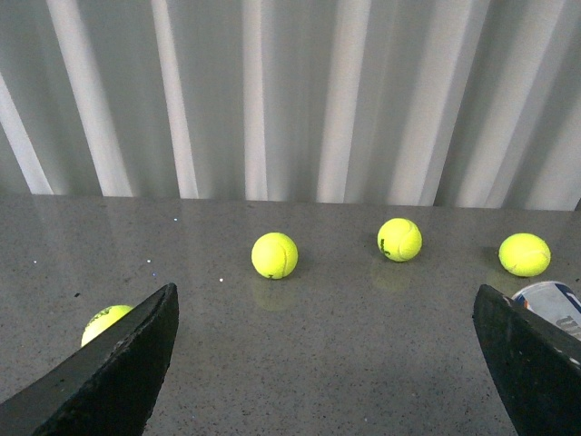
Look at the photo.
point [288, 335] depth estimate - 44.4 cm
camera depth of point [140, 53] - 60.5 cm
depth of point [543, 62] - 58.8 cm
distance from point [543, 62] to point [237, 80] - 50.8 cm
